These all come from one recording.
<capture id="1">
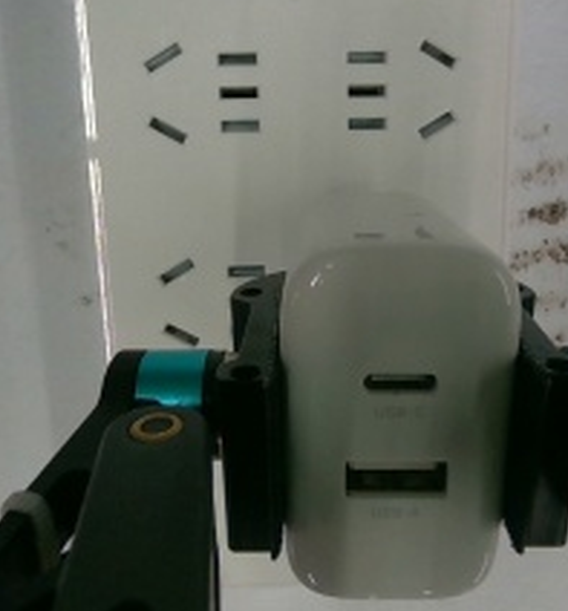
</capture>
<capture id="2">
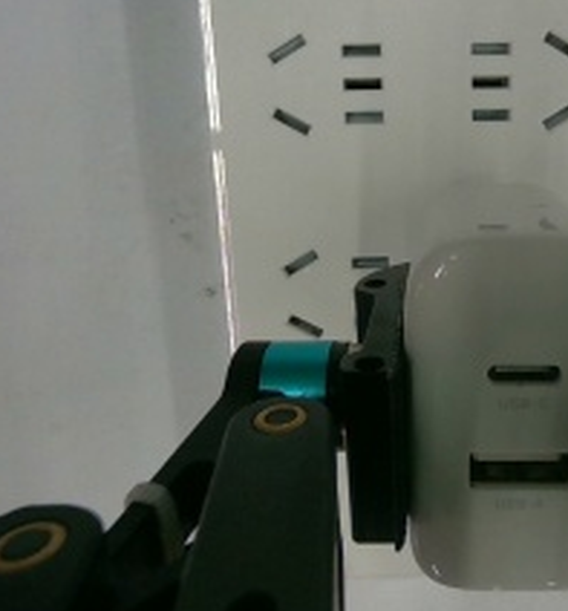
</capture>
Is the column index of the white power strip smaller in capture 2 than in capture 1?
No
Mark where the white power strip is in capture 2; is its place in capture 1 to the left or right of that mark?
Left
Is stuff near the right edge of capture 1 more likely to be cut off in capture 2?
Yes
